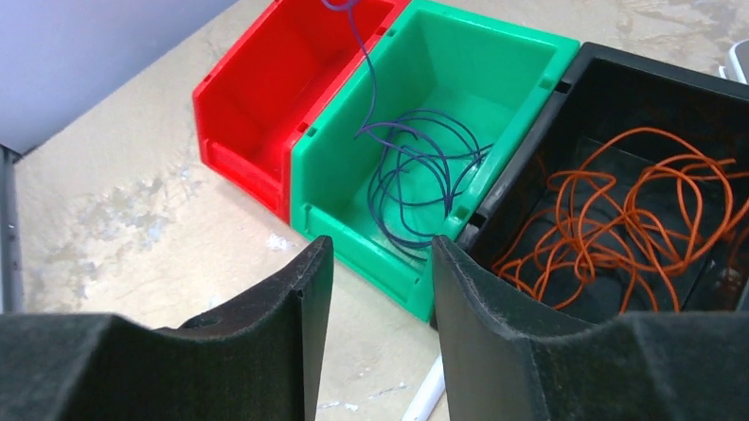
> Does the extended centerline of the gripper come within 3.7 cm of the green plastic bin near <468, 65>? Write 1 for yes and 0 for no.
0
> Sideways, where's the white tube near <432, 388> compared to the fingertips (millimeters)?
30 mm right.
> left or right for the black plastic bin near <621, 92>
Right.
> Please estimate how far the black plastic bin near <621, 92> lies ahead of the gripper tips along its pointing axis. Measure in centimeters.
11.1 cm.
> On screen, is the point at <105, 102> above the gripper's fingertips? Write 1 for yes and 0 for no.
1.
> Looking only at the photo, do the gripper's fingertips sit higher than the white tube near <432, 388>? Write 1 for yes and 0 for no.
1.
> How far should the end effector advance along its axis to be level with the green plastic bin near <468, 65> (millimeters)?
183 mm.
